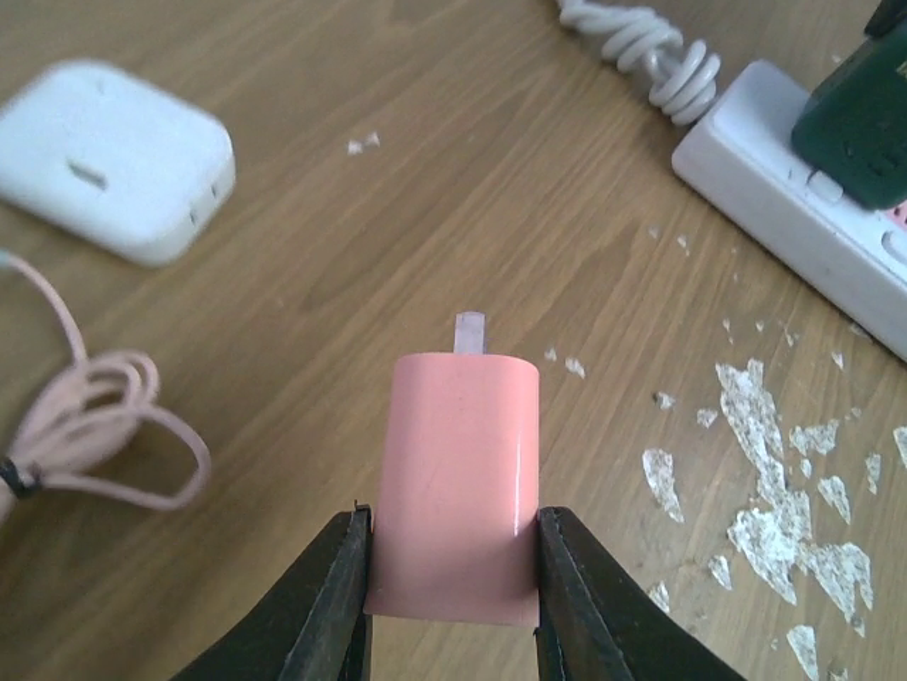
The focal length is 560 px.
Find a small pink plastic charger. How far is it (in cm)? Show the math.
Pixel: (458, 497)
Edges: (382, 461), (538, 472)
Size in the image = √((538 - 382)² + (472 - 461)²) = 156 px
True size ≈ 2.5 cm
Distance from the camera = focal length · true size / size in the image = 560 · 2.5 / 156 = 9.0 cm
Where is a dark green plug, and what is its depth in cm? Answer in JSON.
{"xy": [848, 134], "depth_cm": 23.2}
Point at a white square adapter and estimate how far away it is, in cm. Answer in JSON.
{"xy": [108, 156], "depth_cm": 17.6}
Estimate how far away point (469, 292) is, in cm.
21.2
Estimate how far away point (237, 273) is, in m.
0.19
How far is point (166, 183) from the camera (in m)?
0.18
